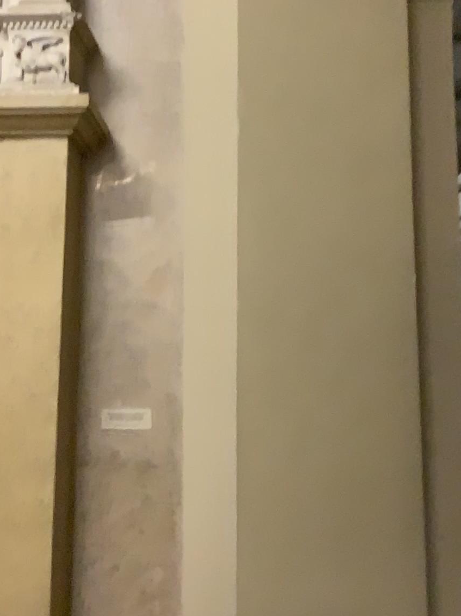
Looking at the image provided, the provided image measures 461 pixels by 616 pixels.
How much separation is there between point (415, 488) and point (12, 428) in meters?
1.25

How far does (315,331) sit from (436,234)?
0.52 m

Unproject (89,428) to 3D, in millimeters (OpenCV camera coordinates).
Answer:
(-487, 415, 2963)

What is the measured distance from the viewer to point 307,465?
101 inches

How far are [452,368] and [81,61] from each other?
170 centimetres

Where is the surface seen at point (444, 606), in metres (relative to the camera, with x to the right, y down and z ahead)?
(0.63, 0.87, 2.59)

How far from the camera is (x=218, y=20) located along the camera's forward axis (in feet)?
9.60

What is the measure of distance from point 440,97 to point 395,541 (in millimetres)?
1406

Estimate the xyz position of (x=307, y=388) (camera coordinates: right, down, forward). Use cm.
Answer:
(23, 24, 258)

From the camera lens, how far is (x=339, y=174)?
8.69 ft

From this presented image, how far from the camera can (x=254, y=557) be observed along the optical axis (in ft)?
8.27

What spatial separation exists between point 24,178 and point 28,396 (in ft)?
2.35

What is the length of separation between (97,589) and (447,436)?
126 centimetres

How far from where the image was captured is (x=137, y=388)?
2.95 meters

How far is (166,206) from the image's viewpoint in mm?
3022

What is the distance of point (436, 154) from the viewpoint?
2.77 metres

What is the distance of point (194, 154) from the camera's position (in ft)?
9.67

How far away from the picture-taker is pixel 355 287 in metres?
2.61
